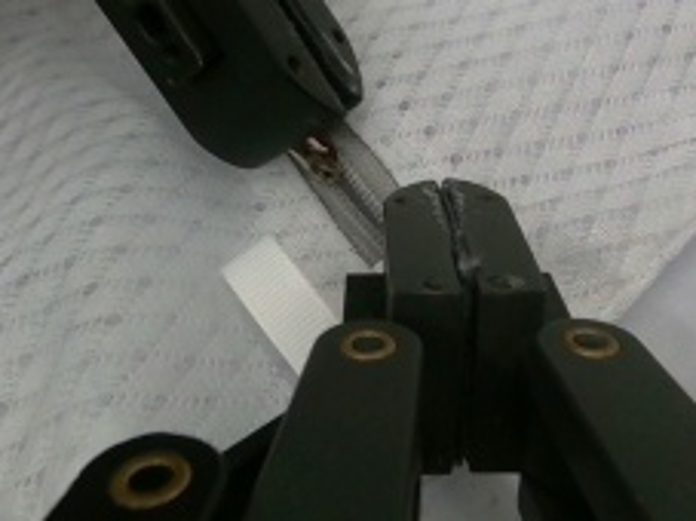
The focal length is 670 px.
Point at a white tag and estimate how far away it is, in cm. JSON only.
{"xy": [280, 301], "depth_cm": 10.9}
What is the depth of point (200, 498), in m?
0.05
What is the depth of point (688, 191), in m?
0.12
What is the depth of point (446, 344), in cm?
7.7
